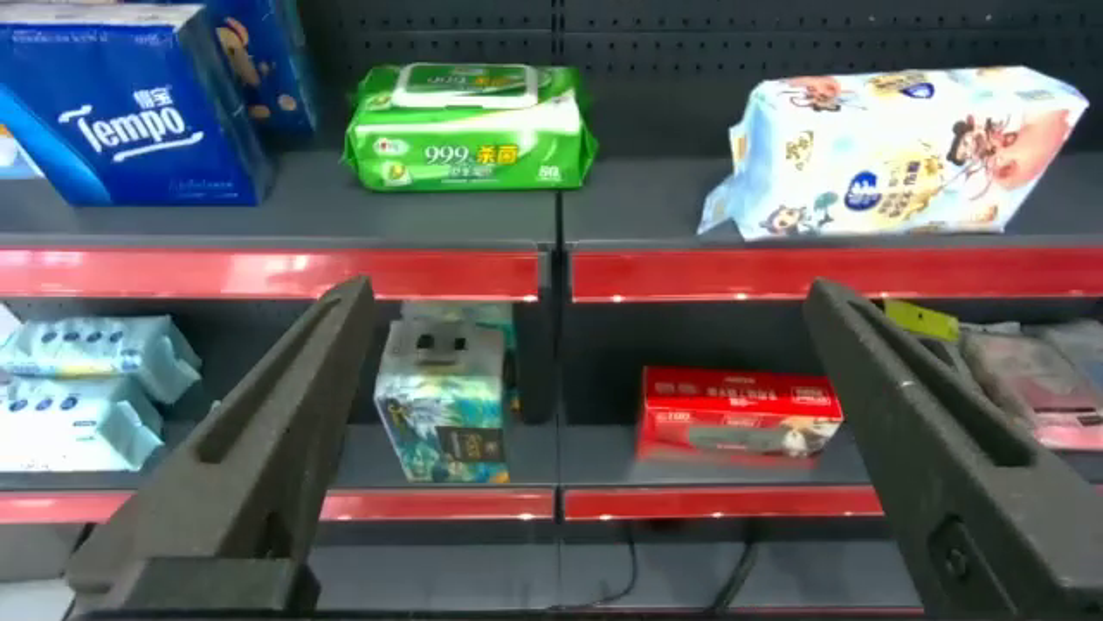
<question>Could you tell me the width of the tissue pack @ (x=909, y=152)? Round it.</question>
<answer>About 4 inches</answer>
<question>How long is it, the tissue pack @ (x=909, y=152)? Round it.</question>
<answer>About 9 inches</answer>
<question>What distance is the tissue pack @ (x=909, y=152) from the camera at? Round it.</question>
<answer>About 15 inches</answer>
